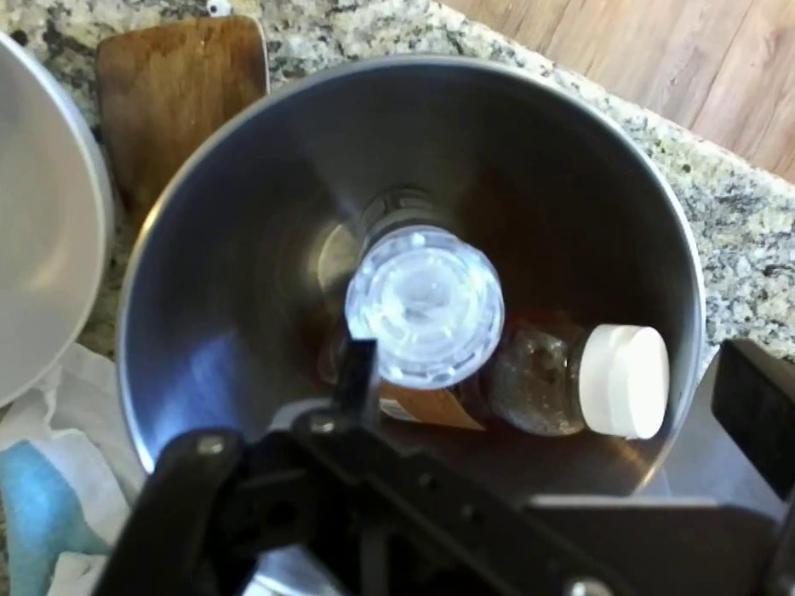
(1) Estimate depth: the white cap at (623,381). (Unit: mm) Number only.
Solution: 212
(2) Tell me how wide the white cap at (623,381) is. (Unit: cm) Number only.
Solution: 3.4
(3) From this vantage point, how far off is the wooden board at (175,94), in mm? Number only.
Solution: 275
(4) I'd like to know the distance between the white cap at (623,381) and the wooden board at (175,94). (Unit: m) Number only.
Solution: 0.222
